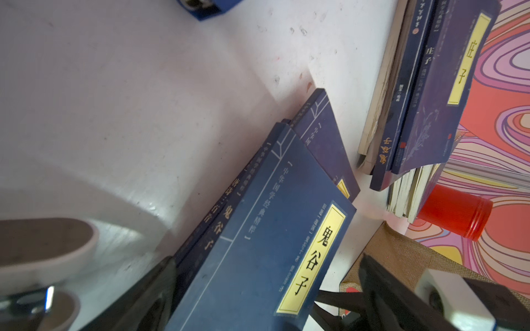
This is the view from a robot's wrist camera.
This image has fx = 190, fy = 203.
By how much should the gripper move forward to bring its tips level with the navy softcover book seen at (313, 123)? (in centimetres) Tell me briefly.
6.8 cm more.

Does the end effector need a leftward or rightward shift to align with the navy softcover book seen at (313, 123)? Tell me briefly.
My answer: right.

